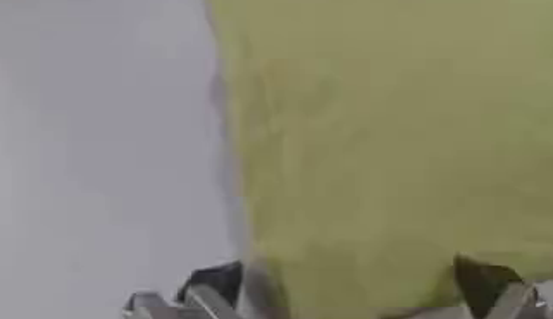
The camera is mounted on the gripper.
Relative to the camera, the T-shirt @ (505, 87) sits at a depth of 31.3cm.
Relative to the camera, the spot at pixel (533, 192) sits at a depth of 25.2cm.
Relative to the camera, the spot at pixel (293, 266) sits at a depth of 23.5cm.
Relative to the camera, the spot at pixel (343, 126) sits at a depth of 29.8cm.
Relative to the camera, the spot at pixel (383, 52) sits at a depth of 35.1cm.
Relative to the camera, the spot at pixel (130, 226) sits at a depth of 26.3cm.
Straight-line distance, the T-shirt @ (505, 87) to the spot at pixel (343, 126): 9.8cm.
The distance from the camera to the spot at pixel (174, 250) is 25.0cm.
